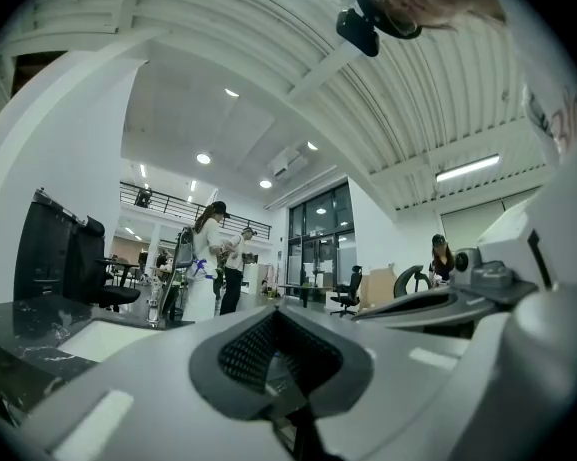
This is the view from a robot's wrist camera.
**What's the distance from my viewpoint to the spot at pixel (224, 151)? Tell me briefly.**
About 542 cm.

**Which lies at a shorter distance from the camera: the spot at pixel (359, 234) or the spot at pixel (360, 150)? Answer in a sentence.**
The closer one is the spot at pixel (360, 150).

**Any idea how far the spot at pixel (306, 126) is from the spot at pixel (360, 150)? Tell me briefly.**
About 101 cm apart.

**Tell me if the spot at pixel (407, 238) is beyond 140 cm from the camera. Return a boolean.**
true

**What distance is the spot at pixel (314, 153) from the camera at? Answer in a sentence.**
It's about 551 cm away.

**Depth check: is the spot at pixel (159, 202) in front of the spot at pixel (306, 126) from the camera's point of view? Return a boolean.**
false

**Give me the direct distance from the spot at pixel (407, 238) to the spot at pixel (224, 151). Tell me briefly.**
Approximately 688 cm.

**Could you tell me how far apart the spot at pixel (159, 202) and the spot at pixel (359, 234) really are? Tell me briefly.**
Best guess: 746 cm.

